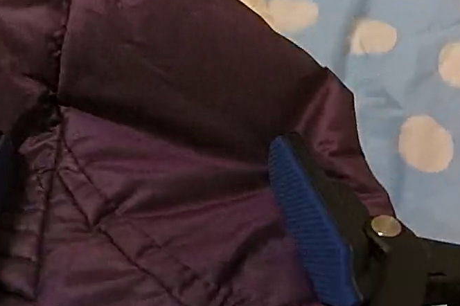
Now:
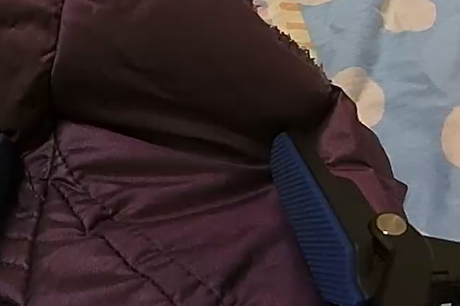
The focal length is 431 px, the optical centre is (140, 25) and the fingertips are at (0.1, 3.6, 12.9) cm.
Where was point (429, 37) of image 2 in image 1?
[390, 58]
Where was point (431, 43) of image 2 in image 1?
[391, 62]
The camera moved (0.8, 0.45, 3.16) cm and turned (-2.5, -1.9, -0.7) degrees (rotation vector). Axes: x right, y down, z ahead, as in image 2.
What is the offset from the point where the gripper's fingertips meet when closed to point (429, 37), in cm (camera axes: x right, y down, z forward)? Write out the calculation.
In image 1: (390, 58)
Lens distortion: too large to triangulate
Estimated depth: about 14.6 cm
Right of the camera: about 11.7 cm
Down from the camera: about 0.5 cm
Offset = (right, down, depth) - fingertips = (11.7, 0.5, 14.6) - (0.1, 3.6, 12.9) = (11.6, -3.1, 1.7) cm
Between the fingers? no
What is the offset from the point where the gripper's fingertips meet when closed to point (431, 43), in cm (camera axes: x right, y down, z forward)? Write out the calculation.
In image 1: (391, 62)
Lens distortion: too large to triangulate
Estimated depth: about 14.4 cm
Right of the camera: about 11.6 cm
Down from the camera: about 0.7 cm
Offset = (right, down, depth) - fingertips = (11.6, 0.7, 14.4) - (0.1, 3.6, 12.9) = (11.5, -2.9, 1.5) cm
Between the fingers? no
